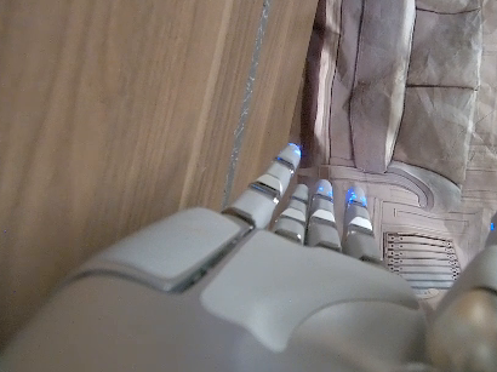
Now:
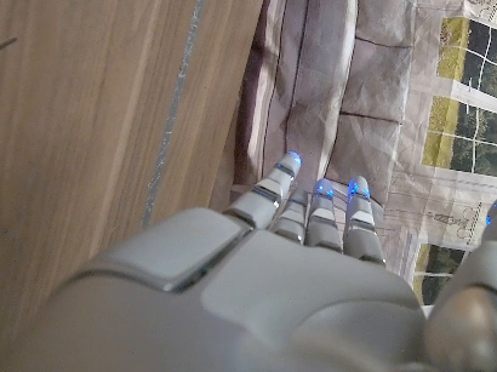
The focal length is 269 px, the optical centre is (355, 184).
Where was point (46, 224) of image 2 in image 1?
[148, 122]
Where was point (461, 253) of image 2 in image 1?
out of view
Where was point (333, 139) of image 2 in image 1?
[400, 115]
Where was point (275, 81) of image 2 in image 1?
[337, 61]
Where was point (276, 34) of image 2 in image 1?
[337, 13]
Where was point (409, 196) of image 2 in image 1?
[491, 172]
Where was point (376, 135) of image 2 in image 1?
[448, 105]
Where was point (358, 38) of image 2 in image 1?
[419, 9]
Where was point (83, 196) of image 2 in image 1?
[181, 107]
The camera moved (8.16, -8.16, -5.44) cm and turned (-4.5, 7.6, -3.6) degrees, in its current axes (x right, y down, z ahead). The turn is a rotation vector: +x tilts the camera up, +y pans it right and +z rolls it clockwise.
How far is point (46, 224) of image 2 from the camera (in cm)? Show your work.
Match in image 1: (148, 122)
Lens distortion: small
Without the rotation = (148, 122) rotated by (4.5, -7.6, 3.6) degrees = (84, 74)
Shift in y = 74 - 224 = -150 px
Pixels from centre = 74 - 184 = -110 px
Depth = (focal length * move down - pixels from centre * move ahead) / shift = (269 * (-8.16) - (-110) * (-5.44)) / (-150) = (-2195.04 - 598.4) / (-150) = -2793.44 / (-150) = 18.6 cm
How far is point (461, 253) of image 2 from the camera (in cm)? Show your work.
Match in image 1: out of view, so can't triangulate
Depth ~ 69.9 cm
